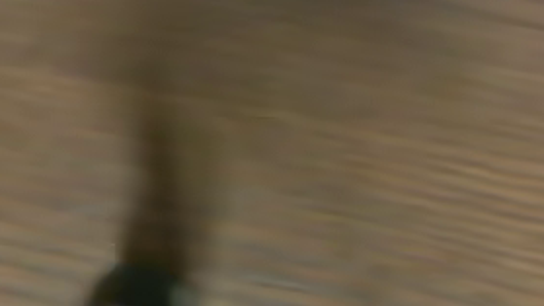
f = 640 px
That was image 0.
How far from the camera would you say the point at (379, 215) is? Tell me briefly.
266 mm, roughly.
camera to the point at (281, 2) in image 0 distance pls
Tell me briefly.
The point at (281, 2) in image 0 sits about 273 mm away.
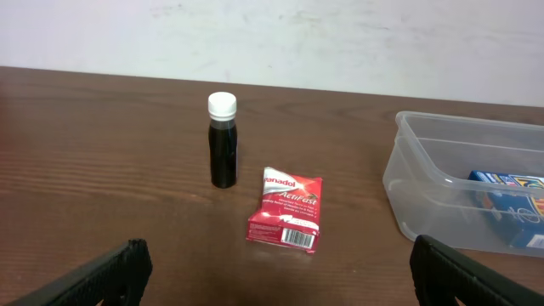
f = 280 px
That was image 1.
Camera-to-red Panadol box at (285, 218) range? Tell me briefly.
I'd say 267 mm.
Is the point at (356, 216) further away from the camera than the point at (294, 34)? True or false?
False.
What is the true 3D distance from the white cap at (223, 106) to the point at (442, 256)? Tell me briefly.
Roughly 245 mm in a straight line.
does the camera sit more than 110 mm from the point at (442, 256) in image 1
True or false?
False.
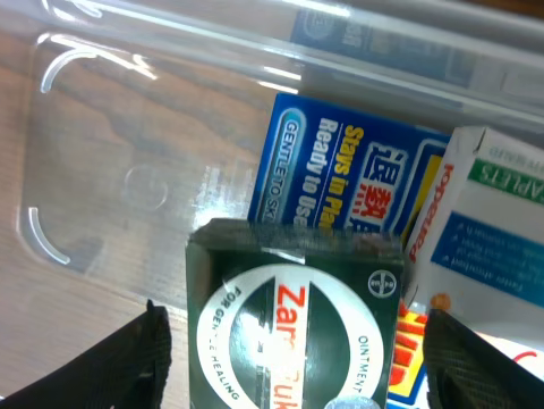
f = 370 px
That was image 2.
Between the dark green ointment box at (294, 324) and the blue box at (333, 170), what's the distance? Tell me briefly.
About 48 mm apart.
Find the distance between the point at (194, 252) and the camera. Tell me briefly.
Its depth is about 105 mm.
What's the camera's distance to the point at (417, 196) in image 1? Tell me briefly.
Roughly 266 mm from the viewpoint.
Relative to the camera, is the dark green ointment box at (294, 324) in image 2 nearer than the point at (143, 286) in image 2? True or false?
True.
